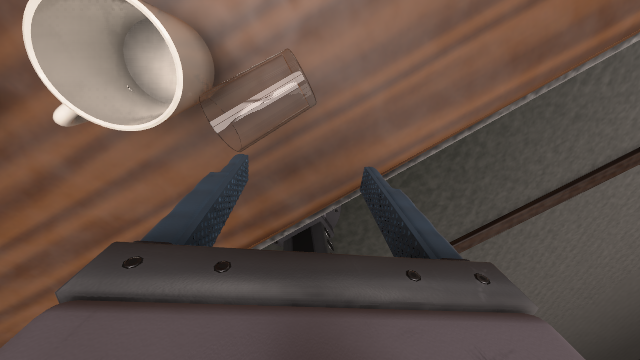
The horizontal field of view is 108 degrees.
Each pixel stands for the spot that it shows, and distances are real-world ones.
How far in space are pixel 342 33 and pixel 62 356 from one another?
0.941ft

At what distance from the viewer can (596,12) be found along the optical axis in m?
0.273

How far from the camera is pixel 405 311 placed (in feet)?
0.203

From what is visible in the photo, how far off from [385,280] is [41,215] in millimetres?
427

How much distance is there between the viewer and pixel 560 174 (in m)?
1.398

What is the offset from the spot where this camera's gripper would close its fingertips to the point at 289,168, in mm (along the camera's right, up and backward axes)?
(-28, 9, -99)

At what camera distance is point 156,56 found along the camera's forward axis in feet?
0.754

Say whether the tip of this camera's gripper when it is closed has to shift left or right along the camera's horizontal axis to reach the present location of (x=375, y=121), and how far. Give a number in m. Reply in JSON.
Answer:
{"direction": "right", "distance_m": 0.082}

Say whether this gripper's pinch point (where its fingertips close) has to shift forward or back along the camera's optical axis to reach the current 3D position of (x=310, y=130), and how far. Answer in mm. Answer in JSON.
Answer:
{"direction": "forward", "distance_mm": 81}

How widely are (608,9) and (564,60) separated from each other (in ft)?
0.202

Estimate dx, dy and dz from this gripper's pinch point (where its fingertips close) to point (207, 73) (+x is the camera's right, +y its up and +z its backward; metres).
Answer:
(-0.094, 0.094, -0.012)

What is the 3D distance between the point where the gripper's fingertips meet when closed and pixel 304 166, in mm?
102

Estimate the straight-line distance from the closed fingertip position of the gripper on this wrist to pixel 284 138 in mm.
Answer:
98

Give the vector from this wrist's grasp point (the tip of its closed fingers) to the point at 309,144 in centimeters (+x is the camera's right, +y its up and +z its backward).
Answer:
(-0.1, 3.9, -8.9)

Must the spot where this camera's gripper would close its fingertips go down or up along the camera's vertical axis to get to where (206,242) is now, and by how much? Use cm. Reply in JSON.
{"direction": "down", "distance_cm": 3.7}

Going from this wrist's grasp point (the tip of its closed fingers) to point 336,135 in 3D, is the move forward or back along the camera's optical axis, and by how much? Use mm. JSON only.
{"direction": "forward", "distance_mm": 88}

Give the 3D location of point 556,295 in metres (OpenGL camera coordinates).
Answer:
(2.003, -0.978, -1.981)

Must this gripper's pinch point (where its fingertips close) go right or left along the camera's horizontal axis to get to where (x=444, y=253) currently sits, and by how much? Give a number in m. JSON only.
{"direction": "right", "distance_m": 0.067}

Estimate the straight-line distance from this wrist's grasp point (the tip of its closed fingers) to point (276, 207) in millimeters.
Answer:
140

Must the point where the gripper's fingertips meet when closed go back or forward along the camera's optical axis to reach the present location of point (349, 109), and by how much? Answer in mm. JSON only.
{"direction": "forward", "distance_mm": 76}
